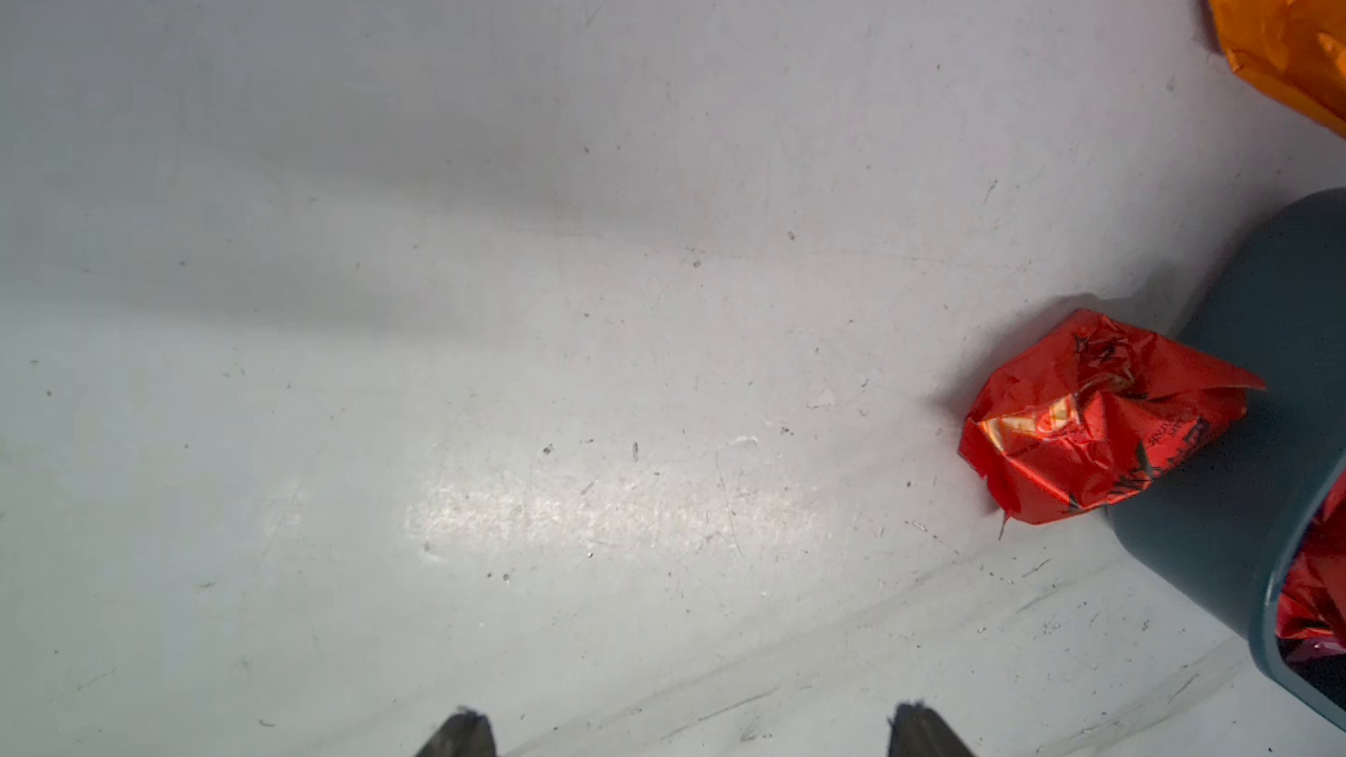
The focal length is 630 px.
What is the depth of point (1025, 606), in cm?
25.3
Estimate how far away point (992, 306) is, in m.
0.200
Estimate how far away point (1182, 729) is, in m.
0.328
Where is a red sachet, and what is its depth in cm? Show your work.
Location: (1096, 412)
Opposite edges: (989, 490), (1184, 345)
Apparent span = √((1184 - 989)² + (490 - 345)²) = 243 px
Physical span ≈ 7.3 cm
Depth = focal length · physical span / apparent span = 630 · 7.3 / 243 = 18.9 cm
